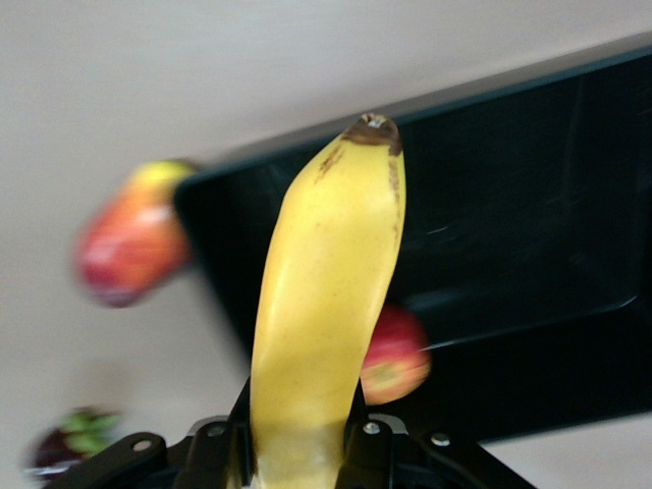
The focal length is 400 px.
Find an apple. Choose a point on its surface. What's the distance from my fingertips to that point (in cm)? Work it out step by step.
Where the fingertips would meet: pixel (304, 398), depth ~ 16.4 cm
Apple: pixel (397, 361), depth ~ 30.0 cm
Forward = object depth - fingertip depth = 30.0 - 16.4 = 13.6 cm
Right of the fingertips ~ 6.3 cm
Down from the fingertips ~ 2.3 cm
Straight-line distance = sqrt(forward**2 + right**2 + down**2) = sqrt(13.6**2 + 6.3**2 + 2.3**2) = 15.2 cm
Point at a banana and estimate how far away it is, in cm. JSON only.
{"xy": [338, 231], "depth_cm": 10.6}
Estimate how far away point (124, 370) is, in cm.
37.9
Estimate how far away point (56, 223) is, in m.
0.311
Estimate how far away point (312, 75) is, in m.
0.264
